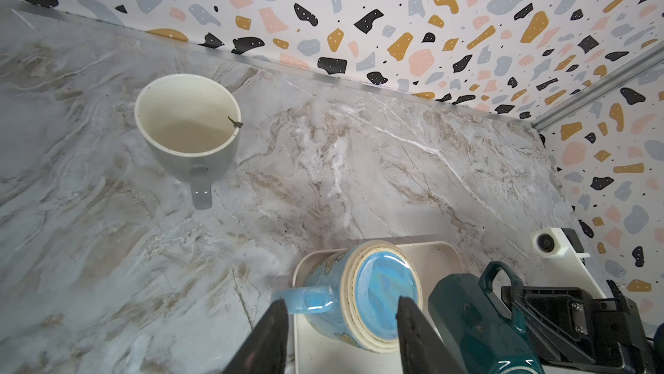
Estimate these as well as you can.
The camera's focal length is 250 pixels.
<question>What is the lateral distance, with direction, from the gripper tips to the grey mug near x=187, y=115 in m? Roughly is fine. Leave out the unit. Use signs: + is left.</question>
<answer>0.16</answer>
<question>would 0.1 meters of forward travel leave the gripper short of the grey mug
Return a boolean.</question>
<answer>true</answer>
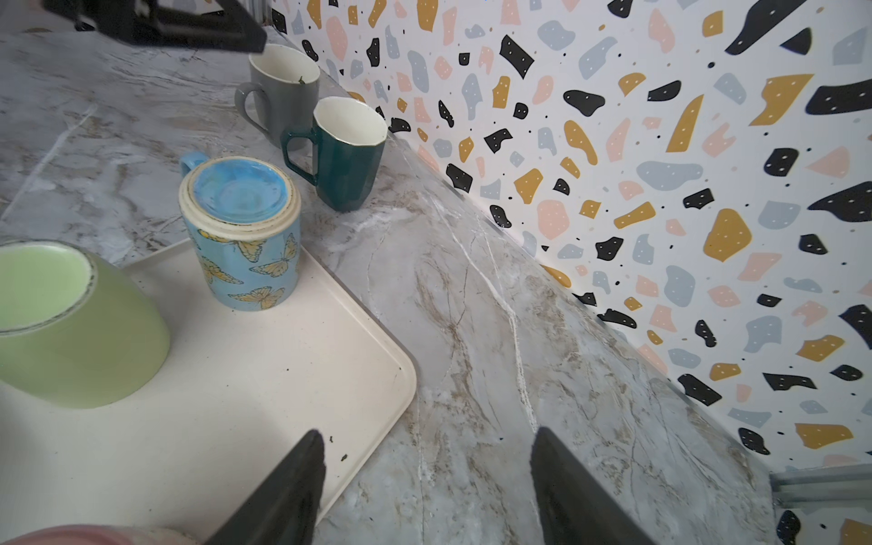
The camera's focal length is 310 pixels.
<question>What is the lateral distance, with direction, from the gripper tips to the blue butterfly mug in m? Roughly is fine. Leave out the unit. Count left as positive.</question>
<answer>0.14</answer>
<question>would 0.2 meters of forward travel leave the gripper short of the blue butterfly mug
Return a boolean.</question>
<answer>false</answer>
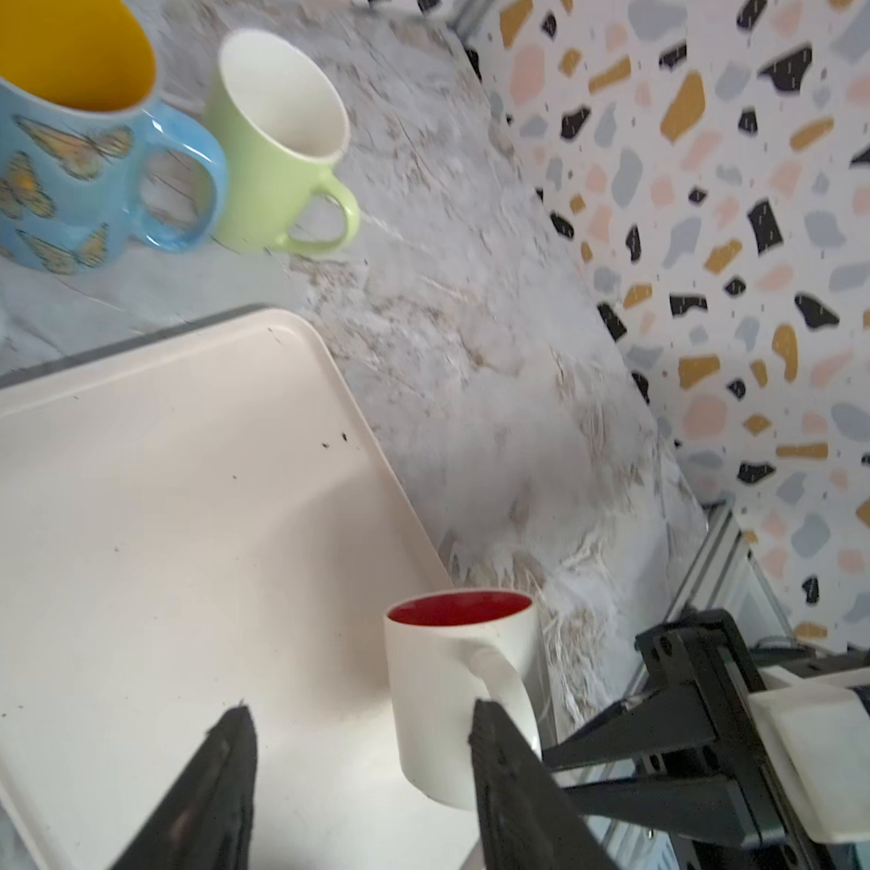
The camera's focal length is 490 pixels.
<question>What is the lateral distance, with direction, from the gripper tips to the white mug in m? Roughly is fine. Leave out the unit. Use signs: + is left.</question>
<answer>-0.04</answer>
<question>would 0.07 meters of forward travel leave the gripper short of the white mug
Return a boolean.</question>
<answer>true</answer>
